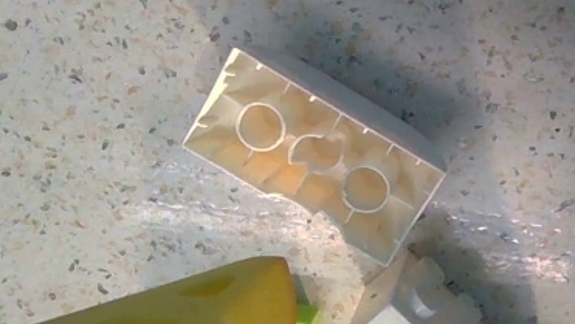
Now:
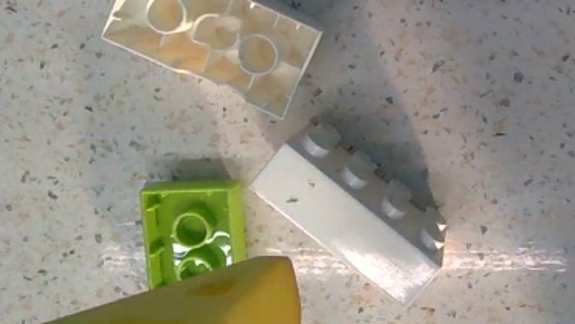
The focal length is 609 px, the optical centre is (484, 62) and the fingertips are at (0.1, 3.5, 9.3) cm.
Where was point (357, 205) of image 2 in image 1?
out of view
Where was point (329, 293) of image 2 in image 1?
out of view
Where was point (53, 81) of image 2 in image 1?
[115, 164]
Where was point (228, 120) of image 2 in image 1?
[311, 234]
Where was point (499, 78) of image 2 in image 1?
out of view
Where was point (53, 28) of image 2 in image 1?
[121, 106]
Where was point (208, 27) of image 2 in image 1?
[307, 144]
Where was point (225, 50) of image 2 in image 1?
[324, 170]
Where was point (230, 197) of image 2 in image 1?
out of view
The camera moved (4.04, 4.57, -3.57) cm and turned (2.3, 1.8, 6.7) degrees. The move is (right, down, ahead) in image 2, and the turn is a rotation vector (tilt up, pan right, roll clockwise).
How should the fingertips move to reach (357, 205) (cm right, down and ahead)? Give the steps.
Match in image 1: out of view, so can't triangulate
Estimated depth ≈ 18.9 cm
Right of the camera = (x - centre x) * depth / focal length = (357 - 484) * 18.9 / 609 = -3.9 cm
Down from the camera = (y - centre y) * depth / focal length = (205 - 62) * 18.9 / 609 = 4.4 cm
From the fingertips = (right, down, depth) - fingertips = (-3.9, 4.4, 18.9) - (0.1, 3.5, 9.3) = (-4.0, 0.9, 9.6) cm
Between the fingers? no
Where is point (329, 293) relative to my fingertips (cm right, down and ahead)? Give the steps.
Match in image 1: out of view, so can't triangulate
Estimated depth ≈ 22.5 cm
Right of the camera = (x - centre x) * depth / focal length = (329 - 484) * 22.5 / 609 = -5.7 cm
Down from the camera = (y - centre y) * depth / focal length = (293 - 62) * 22.5 / 609 = 8.5 cm
From the fingertips = (right, down, depth) - fingertips = (-5.7, 8.5, 22.5) - (0.1, 3.5, 9.3) = (-5.8, 5.0, 13.2) cm
Between the fingers? no
